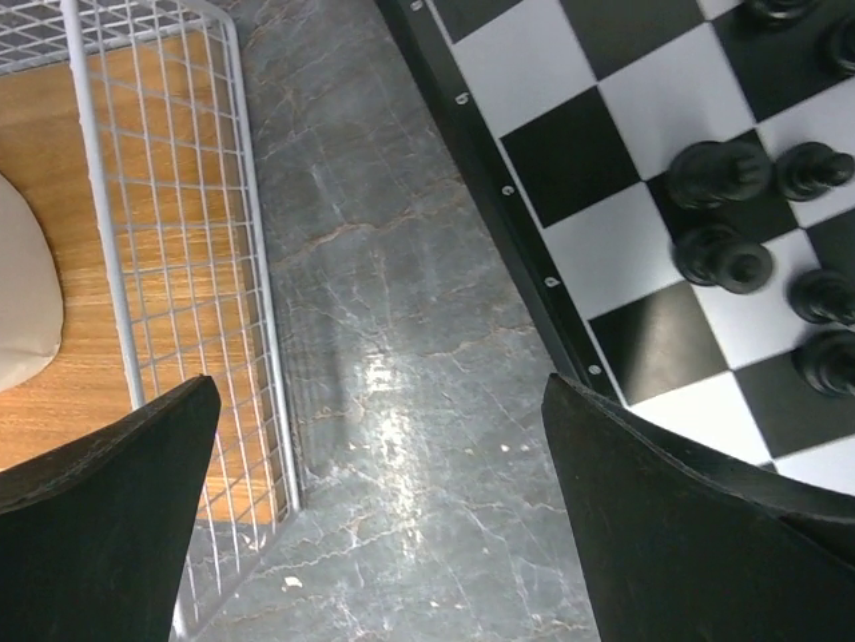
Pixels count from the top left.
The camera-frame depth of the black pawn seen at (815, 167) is 14.9cm.
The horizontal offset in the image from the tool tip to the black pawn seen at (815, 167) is 11.5cm to the right.
